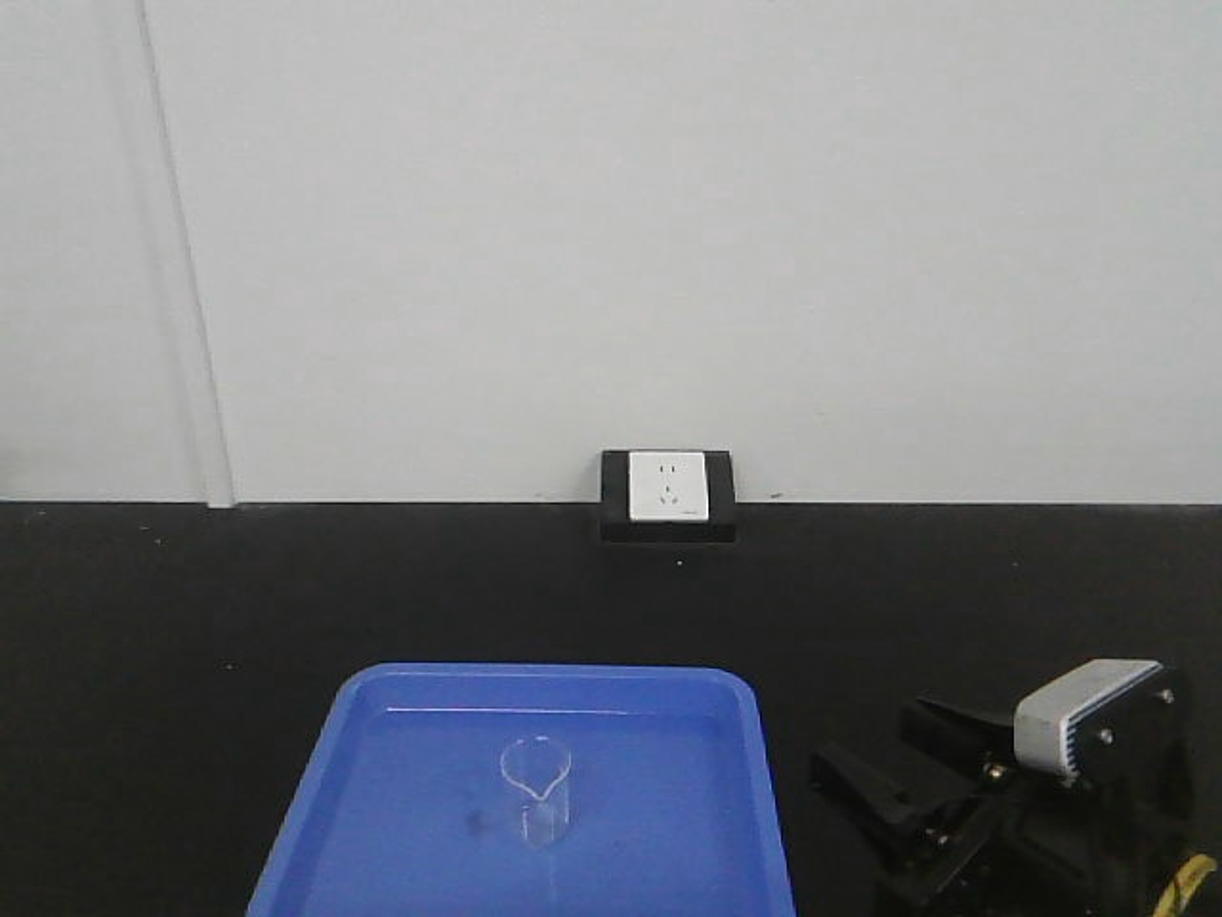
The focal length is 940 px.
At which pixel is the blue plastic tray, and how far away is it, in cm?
(413, 765), 72.5 cm
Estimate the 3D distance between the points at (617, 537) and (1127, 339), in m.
0.59
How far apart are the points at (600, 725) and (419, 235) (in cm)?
51.8
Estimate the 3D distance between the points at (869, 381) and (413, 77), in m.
0.56
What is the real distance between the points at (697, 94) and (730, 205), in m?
0.11
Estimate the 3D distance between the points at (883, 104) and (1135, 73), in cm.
23.2
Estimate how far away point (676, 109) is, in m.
0.92
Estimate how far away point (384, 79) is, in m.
0.90
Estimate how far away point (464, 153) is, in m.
0.93
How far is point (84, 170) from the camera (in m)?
0.94
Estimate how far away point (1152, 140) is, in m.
0.92
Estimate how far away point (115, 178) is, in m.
0.94
